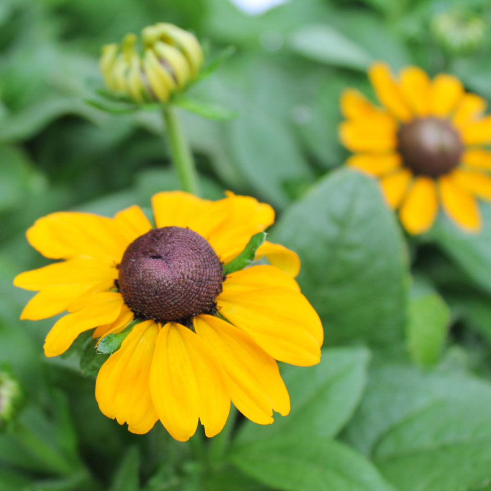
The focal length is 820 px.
Which one's nearer, the yellow flower at 176,309 or the flower bud at 152,63?
[1] the flower bud
[2] the yellow flower
Answer:
[2]
Need depth of the yellow petal at 187,384 from the camera.
[1] 42.4 centimetres
[2] 14.1 centimetres
[3] 8.2 centimetres
[4] 24.5 centimetres
Answer:
[2]
Given the textured flower disc at 170,274 and the green leaf at 349,259, return the one farther from the camera.
[1] the textured flower disc
[2] the green leaf
Answer:
[2]
How far is point 264,216 from me, looking through this camera?
[1] 16.5 centimetres
[2] 7.5 centimetres
[3] 11.1 centimetres
Answer:
[1]
How far is the yellow flower at 176,309 located from the flower bud at 152,63?
[1] 6.9 centimetres
[2] 13.1 centimetres
Answer:
[1]
